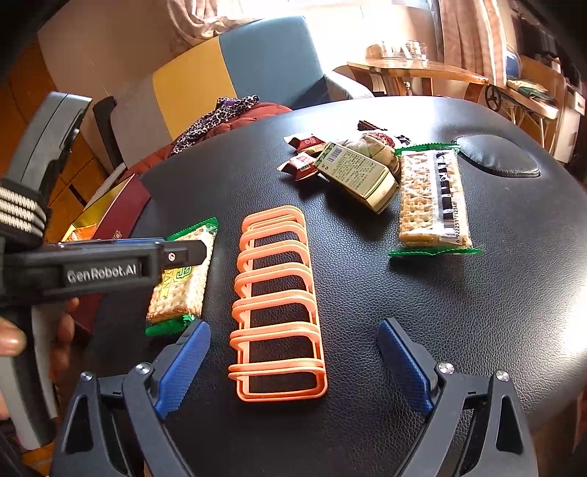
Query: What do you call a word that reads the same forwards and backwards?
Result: A word that reads the same in both directions is called a palindrome.
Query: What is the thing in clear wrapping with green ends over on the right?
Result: A packaged snack bar
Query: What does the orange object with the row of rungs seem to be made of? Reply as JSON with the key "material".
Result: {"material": "plastic"}
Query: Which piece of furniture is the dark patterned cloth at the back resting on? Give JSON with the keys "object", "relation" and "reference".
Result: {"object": "dark patterned cloth", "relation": "on", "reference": "armchair"}
Query: What's the depth to the spot at x=156, y=93 (millimeters)? Reply in plain English.
Result: From where the picture was taken, the spot at x=156, y=93 is about 711 millimeters away.
